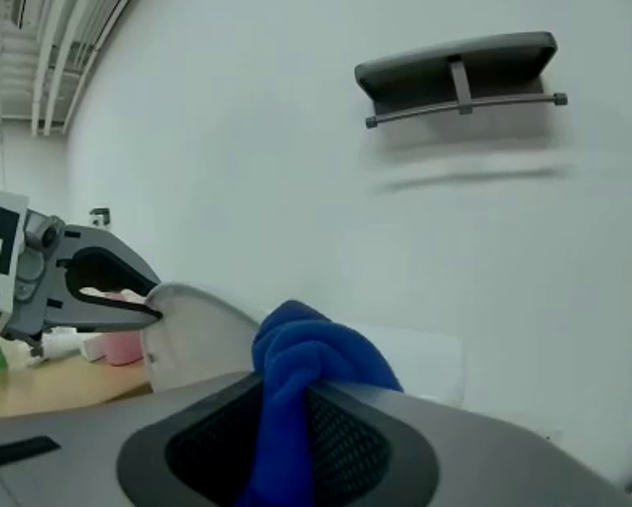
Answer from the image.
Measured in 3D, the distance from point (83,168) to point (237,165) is 2.131 m.
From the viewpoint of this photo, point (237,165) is 0.580 m away.
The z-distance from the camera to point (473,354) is 0.365 m.
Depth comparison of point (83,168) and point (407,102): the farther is point (83,168).
